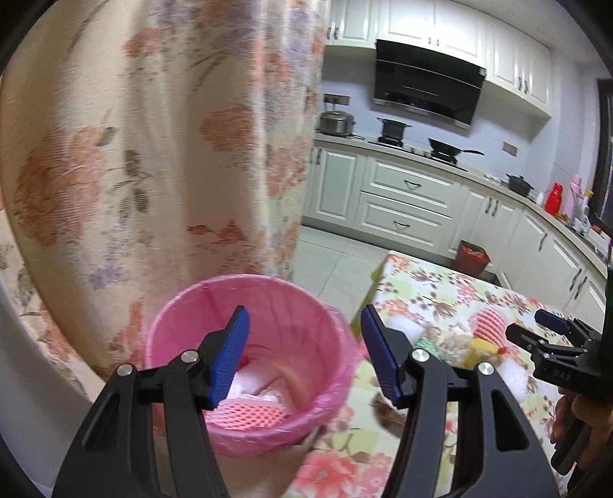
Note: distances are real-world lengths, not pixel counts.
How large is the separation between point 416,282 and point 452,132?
194.2cm

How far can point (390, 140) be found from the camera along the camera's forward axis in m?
1.62

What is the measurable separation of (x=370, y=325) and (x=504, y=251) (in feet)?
6.71

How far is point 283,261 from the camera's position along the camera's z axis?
0.64 m

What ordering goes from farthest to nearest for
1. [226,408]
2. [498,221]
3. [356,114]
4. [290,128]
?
[356,114] → [498,221] → [290,128] → [226,408]

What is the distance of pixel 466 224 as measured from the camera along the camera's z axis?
1481mm

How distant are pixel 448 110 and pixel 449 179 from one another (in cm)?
72.8

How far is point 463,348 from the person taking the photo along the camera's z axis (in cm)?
26.1

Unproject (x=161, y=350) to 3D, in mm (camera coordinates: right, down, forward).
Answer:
(-179, 123, 238)

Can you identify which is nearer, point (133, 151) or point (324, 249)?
point (133, 151)

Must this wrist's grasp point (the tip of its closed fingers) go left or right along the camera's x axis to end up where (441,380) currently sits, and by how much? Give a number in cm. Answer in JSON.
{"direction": "right", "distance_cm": 4.6}

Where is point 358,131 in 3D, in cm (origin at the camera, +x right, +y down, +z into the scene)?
(49.9, -113.3, 196.8)

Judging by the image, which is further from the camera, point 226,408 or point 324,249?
point 324,249

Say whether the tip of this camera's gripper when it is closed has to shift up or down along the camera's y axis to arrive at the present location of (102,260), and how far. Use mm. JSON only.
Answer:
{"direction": "up", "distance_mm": 27}

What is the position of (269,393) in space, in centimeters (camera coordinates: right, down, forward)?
(-6.1, 24.0, 34.7)

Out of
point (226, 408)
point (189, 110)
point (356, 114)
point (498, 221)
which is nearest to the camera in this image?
point (189, 110)

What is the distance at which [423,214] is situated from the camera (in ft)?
5.24

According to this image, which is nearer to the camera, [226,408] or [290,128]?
[226,408]

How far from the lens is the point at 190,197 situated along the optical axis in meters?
0.29

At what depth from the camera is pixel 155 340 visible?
0.23m

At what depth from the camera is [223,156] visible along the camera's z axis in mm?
285

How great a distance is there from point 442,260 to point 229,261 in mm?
1816

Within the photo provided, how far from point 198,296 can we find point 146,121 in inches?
9.55

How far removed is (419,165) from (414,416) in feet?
5.70

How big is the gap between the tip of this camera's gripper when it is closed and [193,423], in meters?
0.09

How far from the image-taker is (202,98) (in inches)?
9.01

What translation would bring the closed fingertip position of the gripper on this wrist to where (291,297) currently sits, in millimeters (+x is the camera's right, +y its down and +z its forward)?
(-19, 31, 211)
